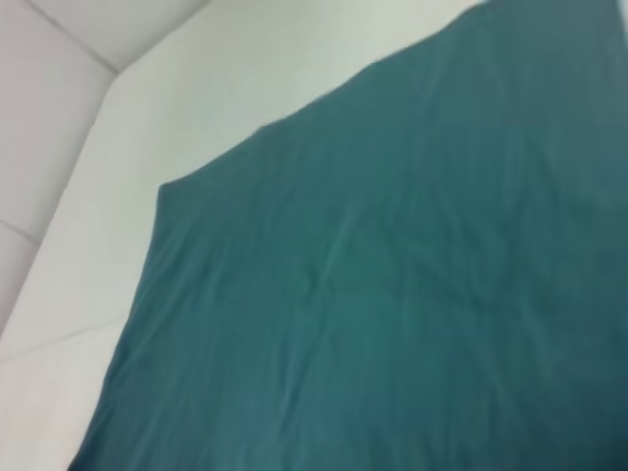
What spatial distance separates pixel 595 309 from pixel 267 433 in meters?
0.233

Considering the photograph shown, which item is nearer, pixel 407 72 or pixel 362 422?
pixel 362 422

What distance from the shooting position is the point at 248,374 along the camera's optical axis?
0.466 m

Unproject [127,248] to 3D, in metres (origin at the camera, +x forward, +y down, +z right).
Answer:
(0.749, 0.014, -0.243)

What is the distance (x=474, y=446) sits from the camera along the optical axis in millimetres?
314

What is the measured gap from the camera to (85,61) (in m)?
1.113

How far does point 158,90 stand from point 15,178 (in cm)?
27.6

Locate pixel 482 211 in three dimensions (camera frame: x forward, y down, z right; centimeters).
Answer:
(39.1, -1.7, 10.6)

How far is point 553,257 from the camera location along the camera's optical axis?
33.9 cm

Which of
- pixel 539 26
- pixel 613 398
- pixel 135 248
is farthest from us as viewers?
pixel 135 248

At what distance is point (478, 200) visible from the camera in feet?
1.304

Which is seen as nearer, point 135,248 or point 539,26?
point 539,26

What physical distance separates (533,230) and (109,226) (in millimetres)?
631

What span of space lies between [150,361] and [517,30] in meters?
0.432

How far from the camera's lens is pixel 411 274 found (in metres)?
0.404

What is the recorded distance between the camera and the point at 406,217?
0.436 m

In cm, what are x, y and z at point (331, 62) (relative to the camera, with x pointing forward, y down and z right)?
(63.4, -18.6, 1.1)

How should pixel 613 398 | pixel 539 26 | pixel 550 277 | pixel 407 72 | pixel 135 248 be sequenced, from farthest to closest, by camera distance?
1. pixel 135 248
2. pixel 407 72
3. pixel 539 26
4. pixel 550 277
5. pixel 613 398

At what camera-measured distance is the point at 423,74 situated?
51.0 centimetres

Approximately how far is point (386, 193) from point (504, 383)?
189 millimetres

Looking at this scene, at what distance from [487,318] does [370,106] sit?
26.0cm

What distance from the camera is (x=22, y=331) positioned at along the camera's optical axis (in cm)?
84.5
